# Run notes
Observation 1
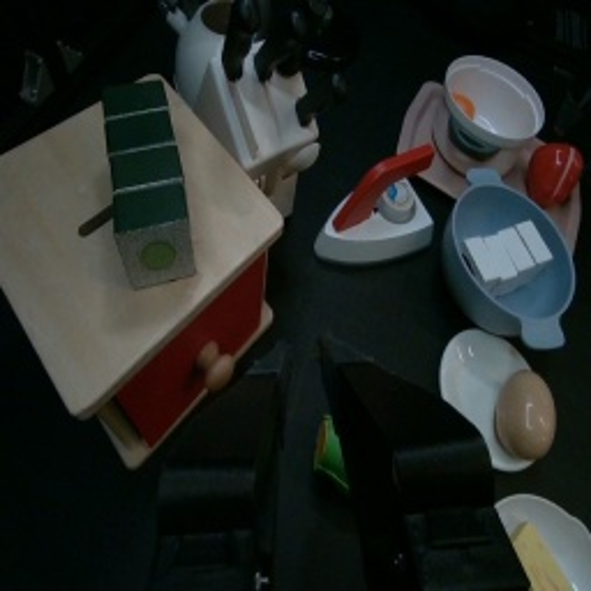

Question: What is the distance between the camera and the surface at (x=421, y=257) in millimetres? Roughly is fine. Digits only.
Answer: 400

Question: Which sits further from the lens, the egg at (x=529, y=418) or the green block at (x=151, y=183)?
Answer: egg

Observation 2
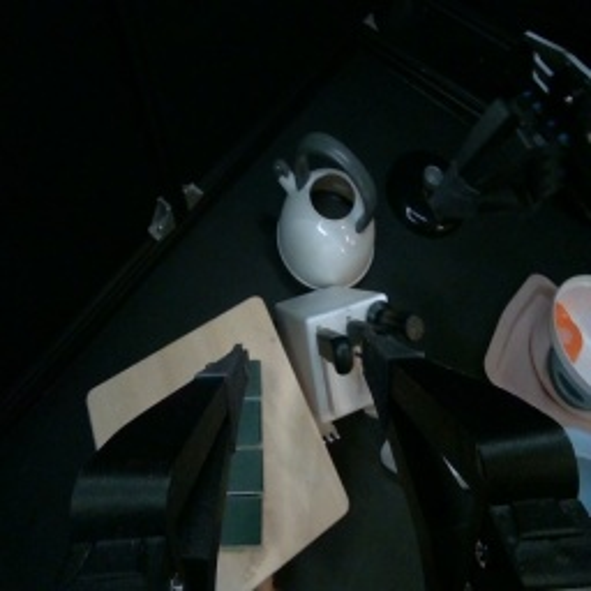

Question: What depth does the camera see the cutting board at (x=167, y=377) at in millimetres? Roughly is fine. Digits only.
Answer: 288

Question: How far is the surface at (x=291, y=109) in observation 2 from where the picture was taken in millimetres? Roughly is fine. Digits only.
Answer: 578

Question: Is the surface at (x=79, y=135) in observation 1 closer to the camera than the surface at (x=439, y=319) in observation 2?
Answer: Yes.

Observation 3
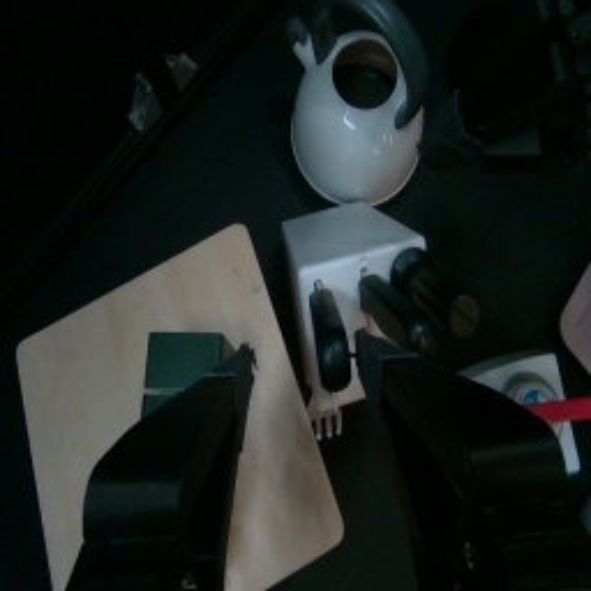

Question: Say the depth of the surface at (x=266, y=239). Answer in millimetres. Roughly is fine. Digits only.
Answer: 359

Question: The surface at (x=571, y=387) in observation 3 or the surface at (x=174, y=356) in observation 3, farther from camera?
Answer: surface at (x=571, y=387) in observation 3

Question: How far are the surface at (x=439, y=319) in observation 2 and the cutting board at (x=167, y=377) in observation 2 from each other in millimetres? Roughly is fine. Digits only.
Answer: 331

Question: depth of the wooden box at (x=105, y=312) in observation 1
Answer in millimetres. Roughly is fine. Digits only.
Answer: 204

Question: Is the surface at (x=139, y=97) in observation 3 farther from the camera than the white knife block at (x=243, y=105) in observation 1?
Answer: Yes.

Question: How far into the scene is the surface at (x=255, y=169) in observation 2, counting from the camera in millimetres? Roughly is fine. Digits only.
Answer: 530

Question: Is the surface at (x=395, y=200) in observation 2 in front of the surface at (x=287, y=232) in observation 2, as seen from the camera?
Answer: No.

